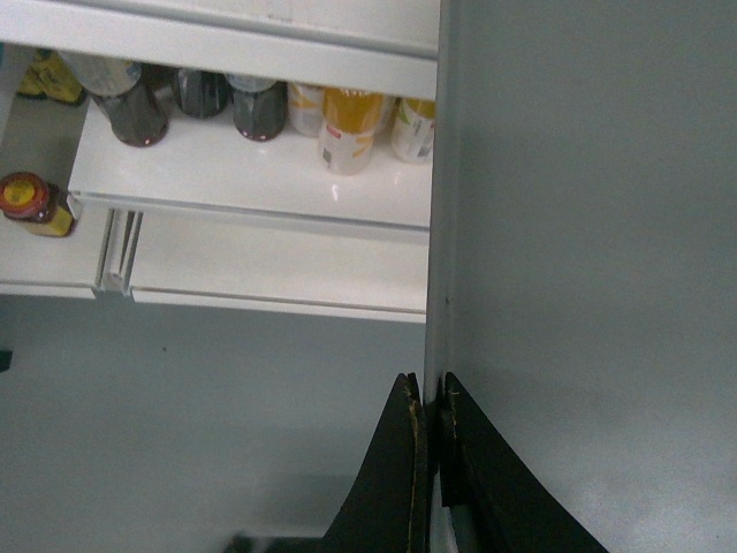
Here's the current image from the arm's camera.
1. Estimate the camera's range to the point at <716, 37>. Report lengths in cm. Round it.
about 14 centimeters
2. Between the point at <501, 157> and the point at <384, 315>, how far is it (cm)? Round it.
about 70 centimeters
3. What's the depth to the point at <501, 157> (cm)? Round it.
about 12 centimeters
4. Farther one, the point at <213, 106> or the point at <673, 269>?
the point at <213, 106>
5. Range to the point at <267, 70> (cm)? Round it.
about 30 centimeters
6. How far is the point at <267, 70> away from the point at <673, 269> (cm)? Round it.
about 27 centimeters
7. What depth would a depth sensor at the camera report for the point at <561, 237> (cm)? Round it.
about 12 centimeters
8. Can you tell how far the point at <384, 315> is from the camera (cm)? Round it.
about 82 centimeters
